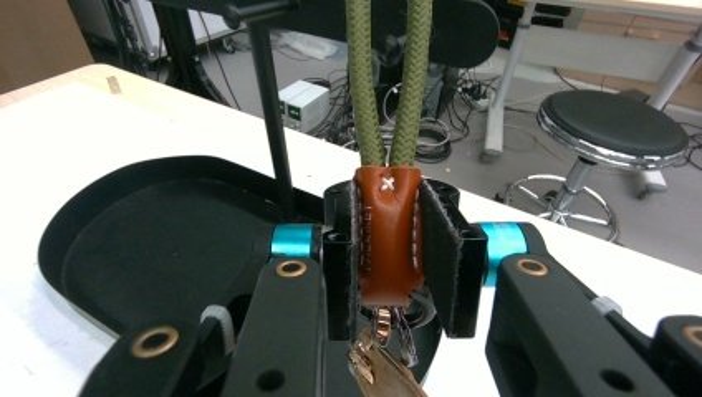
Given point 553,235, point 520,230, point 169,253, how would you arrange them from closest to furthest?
point 520,230 < point 169,253 < point 553,235

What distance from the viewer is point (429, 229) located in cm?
9.4

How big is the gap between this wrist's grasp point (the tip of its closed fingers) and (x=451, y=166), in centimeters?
148.9

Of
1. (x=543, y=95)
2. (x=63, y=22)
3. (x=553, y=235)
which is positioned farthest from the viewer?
(x=543, y=95)

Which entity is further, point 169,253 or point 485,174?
point 485,174

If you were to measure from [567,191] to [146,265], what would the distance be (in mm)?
1126

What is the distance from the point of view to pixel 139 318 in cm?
23.9

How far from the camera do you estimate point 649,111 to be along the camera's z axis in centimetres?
94.1

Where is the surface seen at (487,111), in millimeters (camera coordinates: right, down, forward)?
(666, -420, 1745)

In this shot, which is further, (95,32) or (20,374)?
(95,32)

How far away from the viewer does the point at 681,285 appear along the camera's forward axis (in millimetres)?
302

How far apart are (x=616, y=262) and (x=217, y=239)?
0.346 meters

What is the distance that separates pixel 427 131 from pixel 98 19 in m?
1.597

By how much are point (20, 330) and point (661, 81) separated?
194.5 cm

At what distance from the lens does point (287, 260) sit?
0.072 m

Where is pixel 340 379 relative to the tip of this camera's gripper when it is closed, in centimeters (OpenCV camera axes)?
(-1.5, 10.3, 10.3)

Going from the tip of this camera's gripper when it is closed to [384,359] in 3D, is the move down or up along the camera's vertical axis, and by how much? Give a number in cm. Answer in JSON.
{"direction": "down", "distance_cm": 3.6}

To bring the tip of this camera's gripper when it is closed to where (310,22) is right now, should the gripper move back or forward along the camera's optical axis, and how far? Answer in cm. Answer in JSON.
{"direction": "forward", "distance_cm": 5.2}

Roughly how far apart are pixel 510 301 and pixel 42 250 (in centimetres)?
29.8

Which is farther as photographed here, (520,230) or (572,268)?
(572,268)

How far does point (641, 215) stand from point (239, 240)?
62.59 inches

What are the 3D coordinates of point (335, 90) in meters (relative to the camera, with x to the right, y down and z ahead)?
(-0.076, -0.540, 1.801)

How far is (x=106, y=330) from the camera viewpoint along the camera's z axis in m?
0.216

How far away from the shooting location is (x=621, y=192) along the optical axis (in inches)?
56.86

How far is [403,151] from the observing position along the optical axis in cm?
10.8

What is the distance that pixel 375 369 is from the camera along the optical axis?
0.095 metres

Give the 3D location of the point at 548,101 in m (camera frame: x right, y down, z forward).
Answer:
(0.534, -0.260, 0.965)
